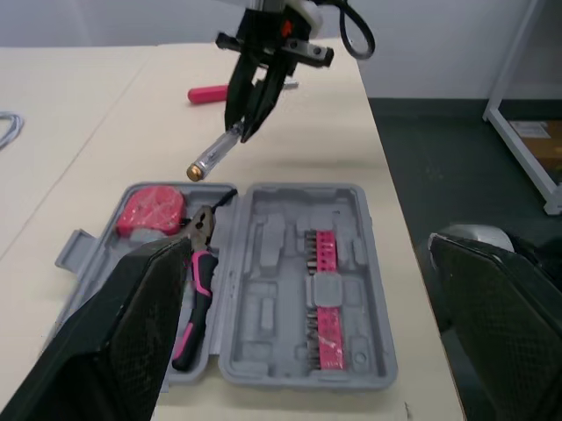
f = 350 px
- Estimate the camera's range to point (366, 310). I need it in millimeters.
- 270 millimeters
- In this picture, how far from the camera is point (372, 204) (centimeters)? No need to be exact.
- 36 centimeters
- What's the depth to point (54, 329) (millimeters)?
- 245 millimeters
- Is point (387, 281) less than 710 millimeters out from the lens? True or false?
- true
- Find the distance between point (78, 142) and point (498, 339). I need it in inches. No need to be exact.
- 20 inches
